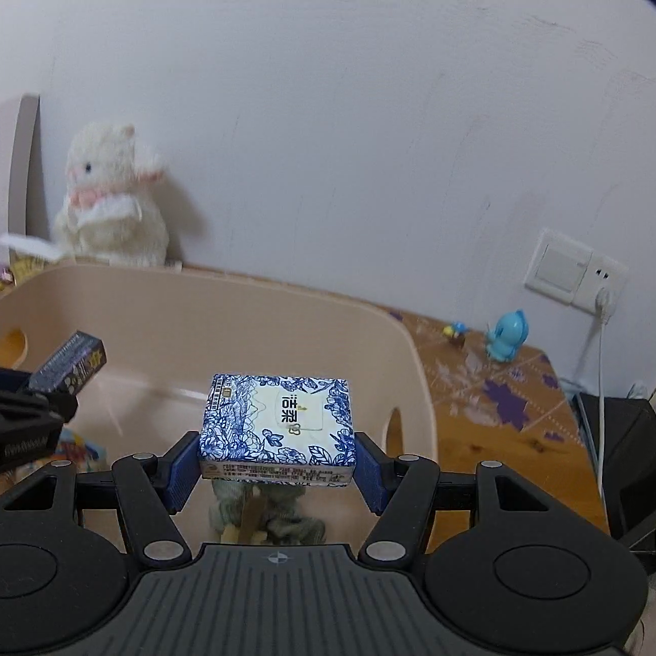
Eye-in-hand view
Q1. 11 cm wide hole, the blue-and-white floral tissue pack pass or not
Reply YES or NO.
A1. YES.

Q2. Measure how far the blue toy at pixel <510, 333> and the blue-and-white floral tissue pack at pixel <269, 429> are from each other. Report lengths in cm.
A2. 41.2 cm.

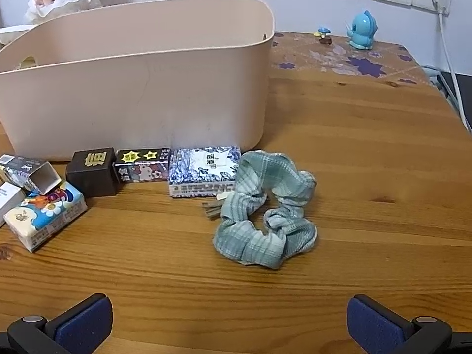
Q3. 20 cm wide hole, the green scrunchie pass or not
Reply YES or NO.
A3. YES.

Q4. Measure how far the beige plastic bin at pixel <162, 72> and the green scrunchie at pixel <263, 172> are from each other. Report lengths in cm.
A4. 11.5 cm.

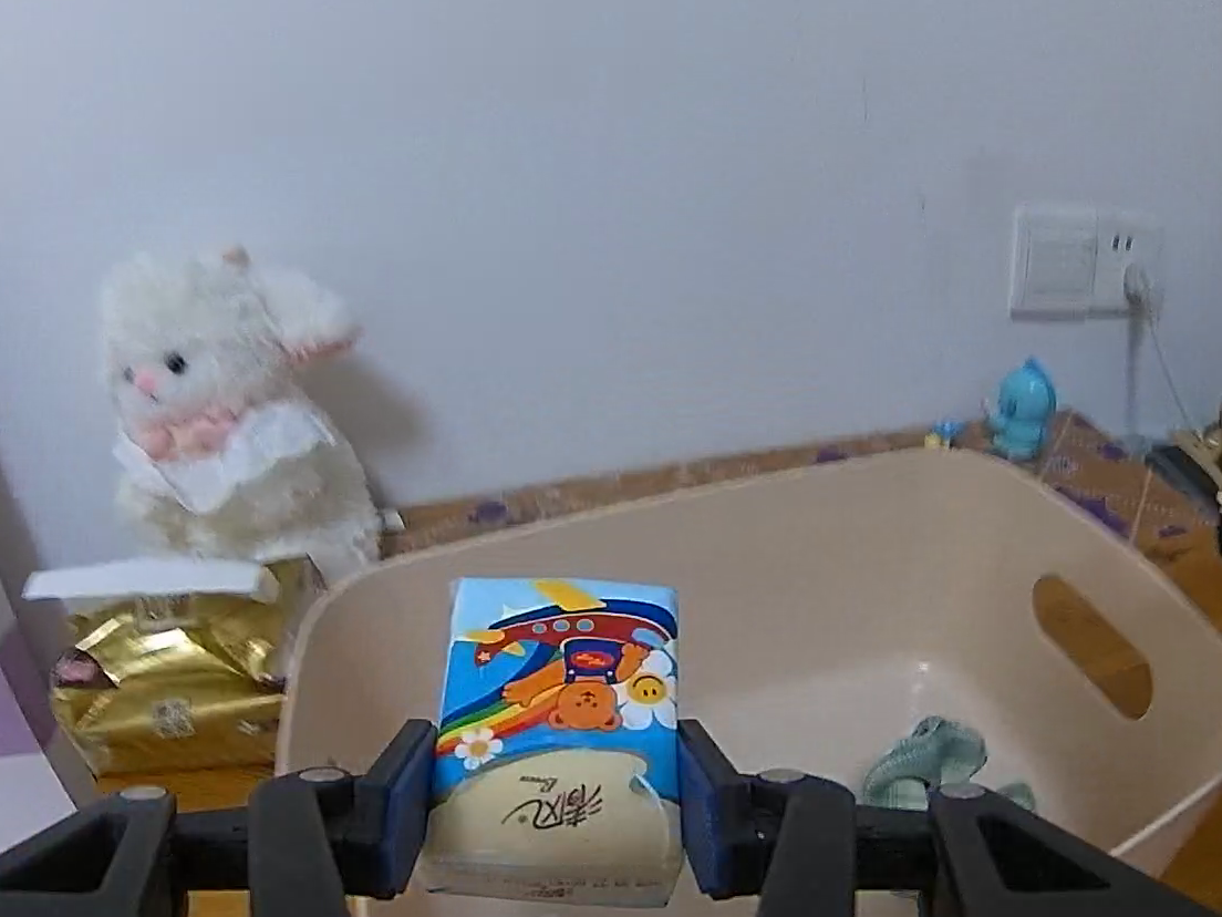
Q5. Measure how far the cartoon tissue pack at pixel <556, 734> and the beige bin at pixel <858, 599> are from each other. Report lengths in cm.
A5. 26.5 cm.

